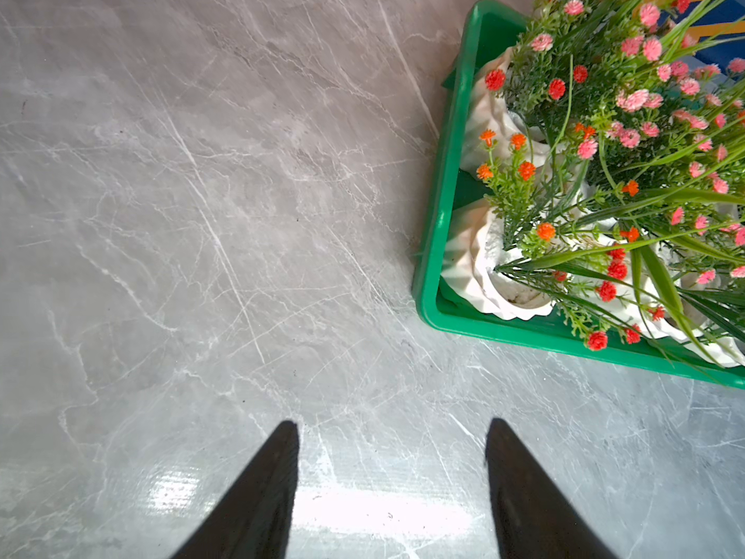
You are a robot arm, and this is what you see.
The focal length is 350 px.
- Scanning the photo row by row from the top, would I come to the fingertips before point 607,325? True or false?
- False.
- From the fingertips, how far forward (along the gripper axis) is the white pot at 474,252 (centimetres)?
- The white pot at 474,252 is 15.2 cm ahead.
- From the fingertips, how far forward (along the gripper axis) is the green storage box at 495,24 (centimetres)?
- The green storage box at 495,24 is 27.1 cm ahead.
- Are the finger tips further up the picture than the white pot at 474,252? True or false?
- False.
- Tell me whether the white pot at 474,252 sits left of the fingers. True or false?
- false
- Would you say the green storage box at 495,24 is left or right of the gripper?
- It's right for the green storage box at 495,24.
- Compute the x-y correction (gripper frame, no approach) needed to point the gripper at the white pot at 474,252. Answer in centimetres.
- Move the gripper 5.4 cm right and 3.0 cm down.
